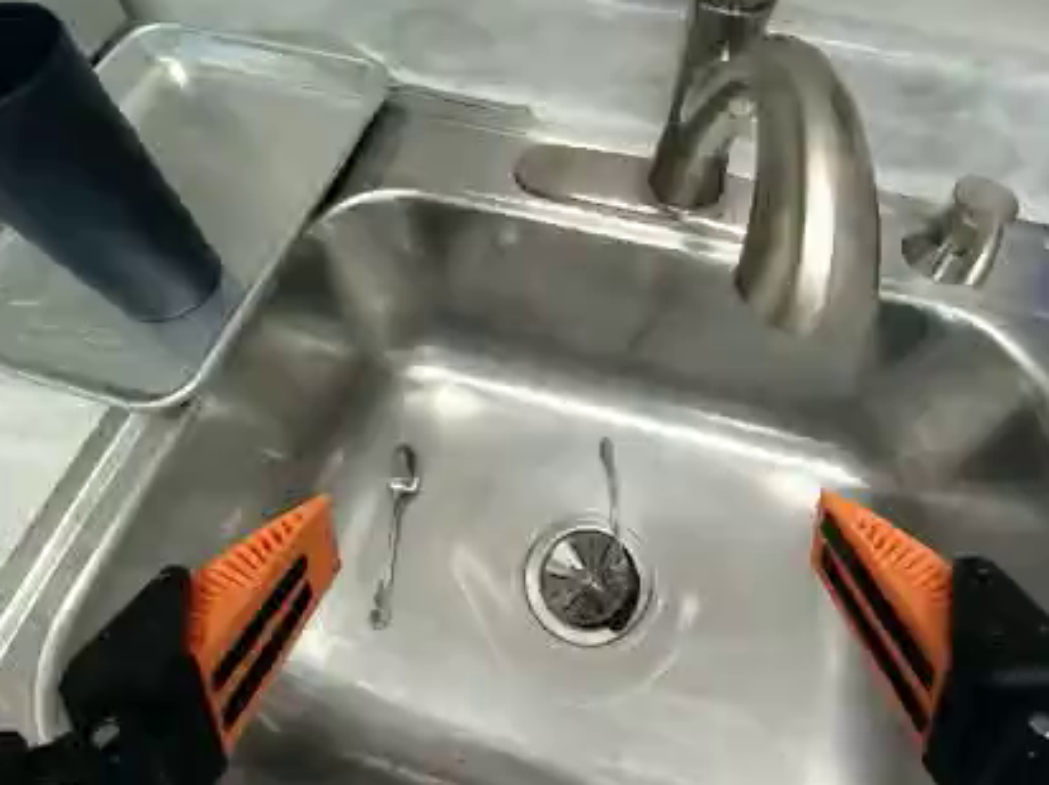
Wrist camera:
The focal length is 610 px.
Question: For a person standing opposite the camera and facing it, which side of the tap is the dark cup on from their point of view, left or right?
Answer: Right.

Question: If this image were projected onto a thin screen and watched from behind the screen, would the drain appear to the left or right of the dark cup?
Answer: Left.

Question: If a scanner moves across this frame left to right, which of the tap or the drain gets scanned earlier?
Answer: The drain.

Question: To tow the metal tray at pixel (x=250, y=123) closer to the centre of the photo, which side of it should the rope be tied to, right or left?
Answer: Right.

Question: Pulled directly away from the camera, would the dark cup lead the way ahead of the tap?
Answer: Yes.

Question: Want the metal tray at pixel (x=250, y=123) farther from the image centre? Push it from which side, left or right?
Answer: Right.

